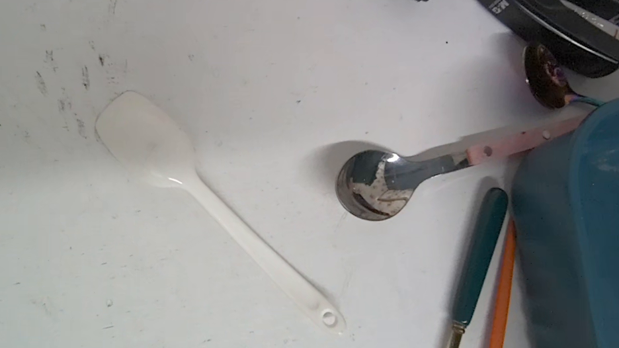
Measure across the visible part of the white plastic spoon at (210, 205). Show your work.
True span ≈ 18.4 cm
Edges: (109, 104), (338, 333)
Span in pixels = √((338 - 109)² + (333 - 104)²) = 324 px
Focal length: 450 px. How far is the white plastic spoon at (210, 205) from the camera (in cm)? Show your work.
Depth = focal length × true span / span in pixels = 450 × 18.4 / 324 = 25.6 cm
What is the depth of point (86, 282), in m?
0.249
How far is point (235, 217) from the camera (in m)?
0.265
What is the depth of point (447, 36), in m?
0.304
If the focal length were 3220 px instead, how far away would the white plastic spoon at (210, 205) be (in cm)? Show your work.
Depth = focal length × true span / span in pixels = 3220 × 18.4 / 324 = 182.9 cm
